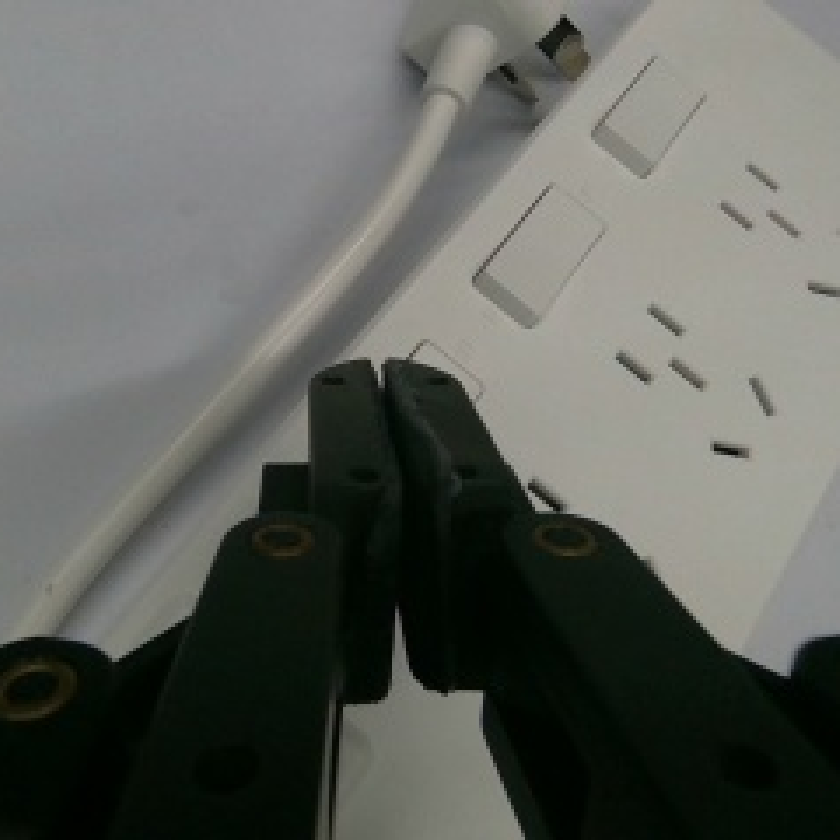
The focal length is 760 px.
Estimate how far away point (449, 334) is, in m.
0.134
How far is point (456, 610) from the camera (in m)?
0.080
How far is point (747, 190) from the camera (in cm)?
15.6
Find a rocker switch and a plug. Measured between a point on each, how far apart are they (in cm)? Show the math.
Rocker switch: pixel (540, 257), depth: about 14.1 cm
Plug: pixel (505, 43), depth: about 15.7 cm
Difference in the image plane: about 4.8 cm
Depth difference = 15.7 - 14.1 = 1.6 cm
Straight-line distance = sqrt(difference in the image plane^2 + depth difference^2) = sqrt(4.8^2 + 1.6^2) = 5.1 cm
